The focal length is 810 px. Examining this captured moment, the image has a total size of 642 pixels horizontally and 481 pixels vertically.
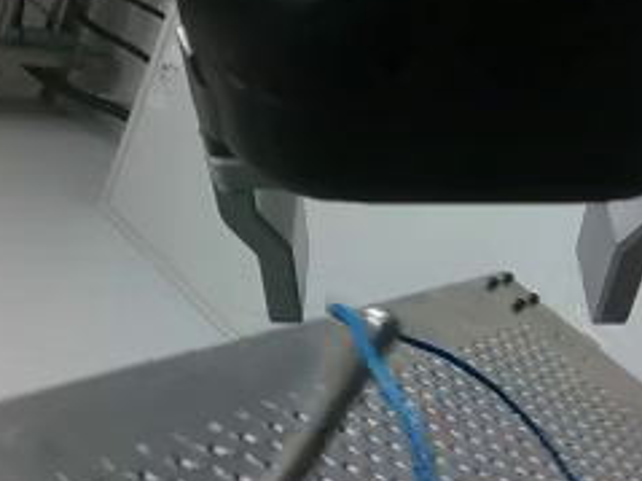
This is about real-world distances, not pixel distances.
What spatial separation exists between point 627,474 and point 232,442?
28.4 centimetres

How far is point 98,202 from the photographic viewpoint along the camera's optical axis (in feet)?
6.091

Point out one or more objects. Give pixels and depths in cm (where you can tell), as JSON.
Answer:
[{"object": "blue cable", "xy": [412, 423]}, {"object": "upright post", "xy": [299, 463], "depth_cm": 25.1}]

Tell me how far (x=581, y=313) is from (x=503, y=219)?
0.181 meters

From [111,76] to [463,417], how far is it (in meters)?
1.755

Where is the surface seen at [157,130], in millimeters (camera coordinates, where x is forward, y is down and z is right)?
(1699, -223, -330)

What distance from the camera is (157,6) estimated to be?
1952mm

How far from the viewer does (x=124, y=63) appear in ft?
6.685

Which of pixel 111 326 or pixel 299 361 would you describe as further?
pixel 111 326

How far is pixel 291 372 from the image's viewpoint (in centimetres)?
46.2

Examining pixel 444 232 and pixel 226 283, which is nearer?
pixel 444 232

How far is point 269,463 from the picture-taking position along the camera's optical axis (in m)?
0.393

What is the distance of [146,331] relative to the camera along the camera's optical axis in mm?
1553

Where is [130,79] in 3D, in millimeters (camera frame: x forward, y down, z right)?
(2035, -389, -458)

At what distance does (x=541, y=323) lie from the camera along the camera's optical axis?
2.188 feet

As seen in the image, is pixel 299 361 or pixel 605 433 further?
pixel 605 433

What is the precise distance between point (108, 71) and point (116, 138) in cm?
17.0

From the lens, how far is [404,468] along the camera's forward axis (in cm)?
43.1
